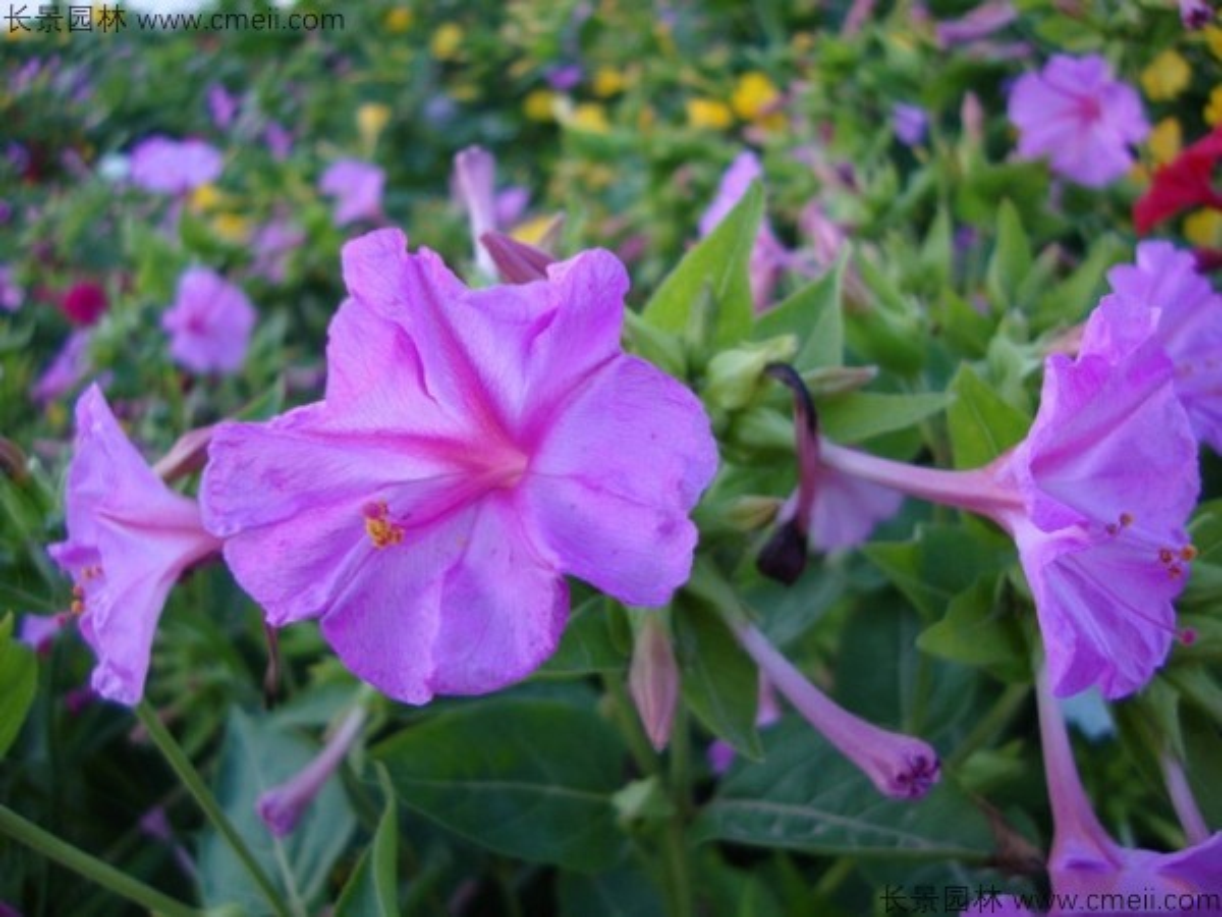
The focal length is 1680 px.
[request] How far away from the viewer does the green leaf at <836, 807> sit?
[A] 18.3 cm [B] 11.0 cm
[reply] [B]
